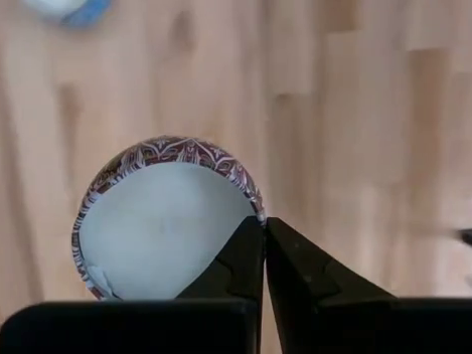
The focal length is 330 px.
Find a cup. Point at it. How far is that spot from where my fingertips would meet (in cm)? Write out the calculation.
Where the fingertips would meet: pixel (267, 229), depth ≈ 10.9 cm
Cup: pixel (173, 194), depth ≈ 10.8 cm
Forward = object depth − fingertip depth = 10.8 − 10.9 = -0.1 cm
Right of the fingertips ≈ -3.1 cm
Down from the fingertips ≈ -1.2 cm
Distance = √(forward² + right² + down²) = √((-0.1)² + (-3.1)² + (-1.2)²) = 3.3 cm
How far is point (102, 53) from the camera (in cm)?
27.6
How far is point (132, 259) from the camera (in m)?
0.113
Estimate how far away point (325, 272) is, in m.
0.067
